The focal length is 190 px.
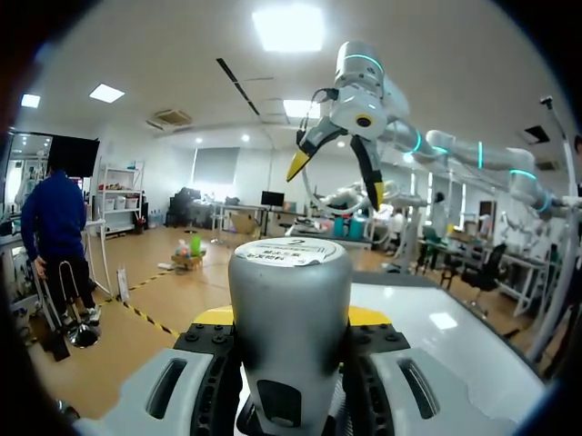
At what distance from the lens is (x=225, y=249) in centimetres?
344.9

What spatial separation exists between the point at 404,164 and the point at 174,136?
239.61 inches

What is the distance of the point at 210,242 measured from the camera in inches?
146.81

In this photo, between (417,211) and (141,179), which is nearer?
(417,211)

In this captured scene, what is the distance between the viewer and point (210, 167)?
16.135 ft

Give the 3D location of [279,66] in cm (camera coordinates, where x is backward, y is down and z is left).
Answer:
(-172.9, -190.3, 19.4)

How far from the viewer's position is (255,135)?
4.20 meters

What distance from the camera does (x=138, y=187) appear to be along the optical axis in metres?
3.43

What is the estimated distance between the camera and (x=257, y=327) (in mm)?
67

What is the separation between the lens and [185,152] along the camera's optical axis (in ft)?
15.26

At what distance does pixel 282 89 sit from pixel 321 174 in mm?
2880

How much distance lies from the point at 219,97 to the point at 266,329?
3437 mm

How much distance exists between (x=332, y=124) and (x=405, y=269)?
89.06 inches

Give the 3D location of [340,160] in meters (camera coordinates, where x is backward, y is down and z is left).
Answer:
(-4.909, -1.748, -1.209)

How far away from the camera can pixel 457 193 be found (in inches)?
140.34

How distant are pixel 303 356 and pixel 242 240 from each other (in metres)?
4.43

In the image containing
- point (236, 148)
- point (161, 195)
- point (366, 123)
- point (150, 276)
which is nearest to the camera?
point (366, 123)

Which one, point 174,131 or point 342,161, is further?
point 342,161

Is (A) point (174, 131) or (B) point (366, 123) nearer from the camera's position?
(B) point (366, 123)

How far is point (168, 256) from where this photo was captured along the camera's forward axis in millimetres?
2517

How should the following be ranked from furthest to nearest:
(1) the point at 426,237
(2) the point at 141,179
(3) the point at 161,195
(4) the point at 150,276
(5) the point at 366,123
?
(3) the point at 161,195, (2) the point at 141,179, (1) the point at 426,237, (4) the point at 150,276, (5) the point at 366,123

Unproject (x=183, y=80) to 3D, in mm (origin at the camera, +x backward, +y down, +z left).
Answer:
(-1789, -2051, 1593)

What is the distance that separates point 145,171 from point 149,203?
2.706 feet
